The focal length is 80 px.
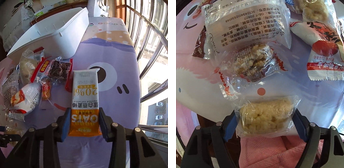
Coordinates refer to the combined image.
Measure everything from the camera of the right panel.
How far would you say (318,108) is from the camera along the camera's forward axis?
115mm

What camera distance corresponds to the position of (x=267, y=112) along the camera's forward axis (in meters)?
0.093

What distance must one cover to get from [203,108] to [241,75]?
0.111 meters

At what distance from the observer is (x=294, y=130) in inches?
4.95

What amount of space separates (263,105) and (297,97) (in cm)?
5.4

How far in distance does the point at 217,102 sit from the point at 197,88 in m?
0.049

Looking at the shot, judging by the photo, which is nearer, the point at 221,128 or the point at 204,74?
the point at 221,128

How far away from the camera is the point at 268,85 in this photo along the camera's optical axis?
108 mm

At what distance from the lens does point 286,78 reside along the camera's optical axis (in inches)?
4.15

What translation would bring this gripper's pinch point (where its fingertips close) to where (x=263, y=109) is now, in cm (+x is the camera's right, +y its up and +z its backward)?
(-0.4, 0.9, 3.4)

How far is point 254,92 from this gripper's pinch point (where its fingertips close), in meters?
0.038

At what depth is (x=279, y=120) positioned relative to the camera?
0.091 meters

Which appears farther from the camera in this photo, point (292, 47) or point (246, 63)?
point (292, 47)

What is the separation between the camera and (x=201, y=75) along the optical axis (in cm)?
10.6

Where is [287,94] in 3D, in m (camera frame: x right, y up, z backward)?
(0.039, -0.015, -0.110)

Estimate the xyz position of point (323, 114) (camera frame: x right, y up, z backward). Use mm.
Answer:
(132, -62, -119)

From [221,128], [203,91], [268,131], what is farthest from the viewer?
[203,91]

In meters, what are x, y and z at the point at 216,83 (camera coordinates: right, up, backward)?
(-0.066, 0.001, -0.108)

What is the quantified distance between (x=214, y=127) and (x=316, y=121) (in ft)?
0.593

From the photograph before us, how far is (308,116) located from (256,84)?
11.1 cm

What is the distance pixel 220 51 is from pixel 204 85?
2.83 inches

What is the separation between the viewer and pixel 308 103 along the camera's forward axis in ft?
0.372

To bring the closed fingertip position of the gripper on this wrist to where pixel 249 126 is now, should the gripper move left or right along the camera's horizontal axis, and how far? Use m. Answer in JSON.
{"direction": "left", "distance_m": 0.022}

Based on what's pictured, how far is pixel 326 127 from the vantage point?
0.128 metres

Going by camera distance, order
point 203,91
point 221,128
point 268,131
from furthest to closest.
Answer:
1. point 203,91
2. point 268,131
3. point 221,128

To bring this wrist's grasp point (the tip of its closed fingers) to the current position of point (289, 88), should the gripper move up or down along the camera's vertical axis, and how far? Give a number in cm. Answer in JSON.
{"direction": "up", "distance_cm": 3.4}

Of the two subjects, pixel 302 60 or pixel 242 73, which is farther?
pixel 302 60
